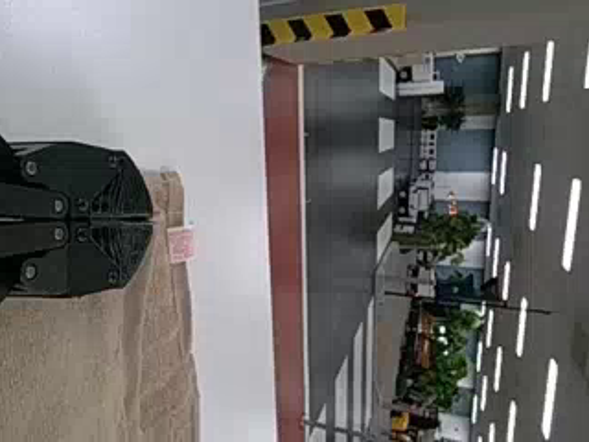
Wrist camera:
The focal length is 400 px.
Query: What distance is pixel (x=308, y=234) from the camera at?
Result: approximately 329.2 centimetres
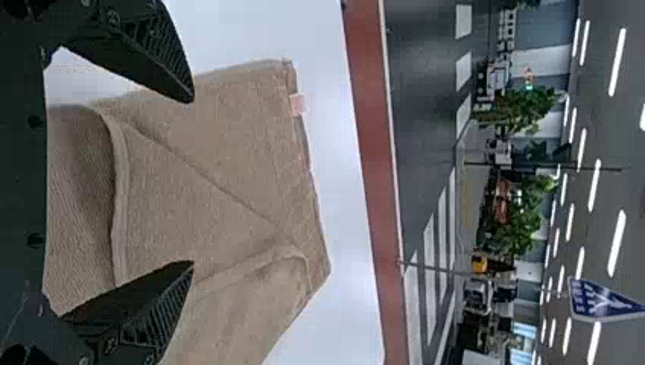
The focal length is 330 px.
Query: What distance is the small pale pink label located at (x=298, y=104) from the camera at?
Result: approximately 41.7 centimetres
